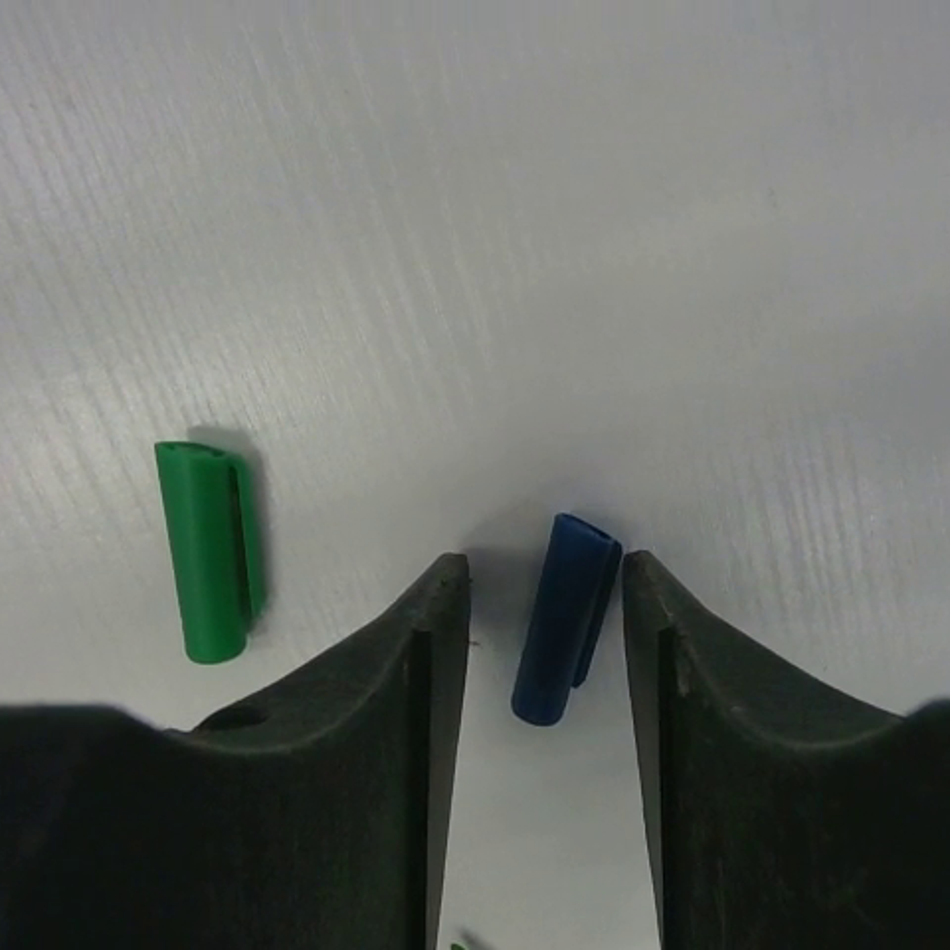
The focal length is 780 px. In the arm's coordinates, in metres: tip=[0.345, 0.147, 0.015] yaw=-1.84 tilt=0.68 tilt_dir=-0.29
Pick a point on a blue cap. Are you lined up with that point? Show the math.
Blue cap: at (565, 618)
Spot straight below the gripper: (545, 568)
Error right in the image ≈ 0.003 m
Error up in the image ≈ -0.008 m
Image right, in the arm's axes = (cos(yaw), sin(yaw)) = (cos(-1.84), sin(-1.84)) = (-0.266, -0.964)
Image up, in the arm's axes = (-sin(yaw), cos(yaw)) = (0.964, -0.266)
Move = error right × image right + error up × image up = 0.003 × (-0.266, -0.964) + (-0.008) × (0.964, -0.266) = (-0.009, -0.001) m
New position = tip + move = (0.345, 0.147) + (-0.009, -0.001) = (0.336, 0.146) m
Length of the move = √((-0.009)² + (-0.001)²) = 0.009 m
Lined up (within 0.02 m)? 0.009 < 0.02, so yes
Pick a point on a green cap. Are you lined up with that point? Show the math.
Green cap: at (208, 551)
Spot straight below the gripper: (545, 568)
Error right in the image ≈ -0.060 m
Error up in the image ≈ 0.006 m
Image right, in the arm's axes = (cos(yaw), sin(yaw)) = (cos(-1.84), sin(-1.84)) = (-0.266, -0.964)
Image up, in the arm's axes = (-sin(yaw), cos(yaw)) = (0.964, -0.266)
Move = error right × image right + error up × image up = -0.060 × (-0.266, -0.964) + 0.006 × (0.964, -0.266) = (0.022, 0.056) m
New position = tip + move = (0.345, 0.147) + (0.022, 0.056) = (0.367, 0.203) m
Length of the move = √(0.022² + 0.056²) = 0.060 m
Lined up (within 0.02 m)? 0.060 ≥ 0.02, so no
